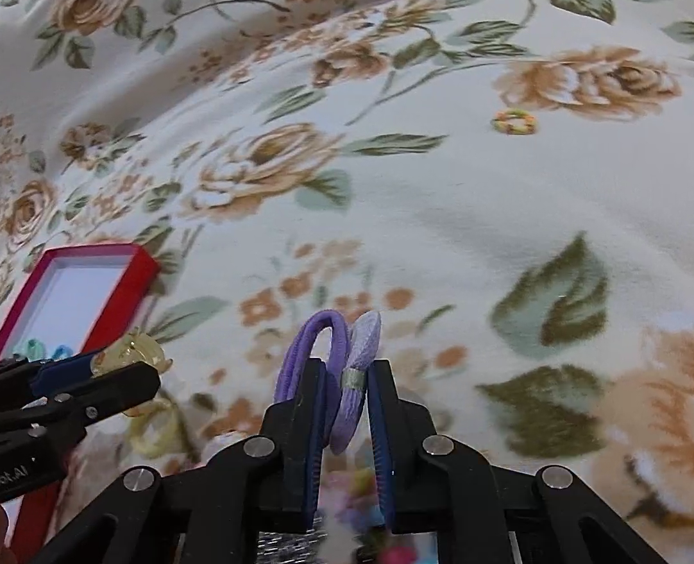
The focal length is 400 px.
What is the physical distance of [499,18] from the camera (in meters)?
0.326

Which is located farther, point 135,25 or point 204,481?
point 135,25

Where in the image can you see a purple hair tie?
[335, 380]

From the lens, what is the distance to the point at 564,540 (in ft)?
0.160

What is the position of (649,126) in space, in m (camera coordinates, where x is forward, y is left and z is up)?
(0.189, -0.201, 0.100)

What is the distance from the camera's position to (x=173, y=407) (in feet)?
0.689

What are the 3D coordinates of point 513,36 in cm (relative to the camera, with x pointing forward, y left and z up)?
(30.4, -16.3, 23.6)

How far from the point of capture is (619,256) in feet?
0.499

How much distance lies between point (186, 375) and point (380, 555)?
0.156 meters

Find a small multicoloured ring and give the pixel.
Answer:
[516, 124]

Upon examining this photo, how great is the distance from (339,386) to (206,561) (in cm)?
8.1

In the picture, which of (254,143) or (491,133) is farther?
(254,143)

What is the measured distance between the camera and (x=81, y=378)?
0.171 meters

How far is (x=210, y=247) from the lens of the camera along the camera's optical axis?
0.285 m

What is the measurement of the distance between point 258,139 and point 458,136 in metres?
0.191

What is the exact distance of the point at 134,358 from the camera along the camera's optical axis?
0.168 metres

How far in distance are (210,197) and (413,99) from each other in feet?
0.630

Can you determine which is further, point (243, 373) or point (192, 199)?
point (192, 199)

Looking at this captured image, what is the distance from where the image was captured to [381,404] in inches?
3.75
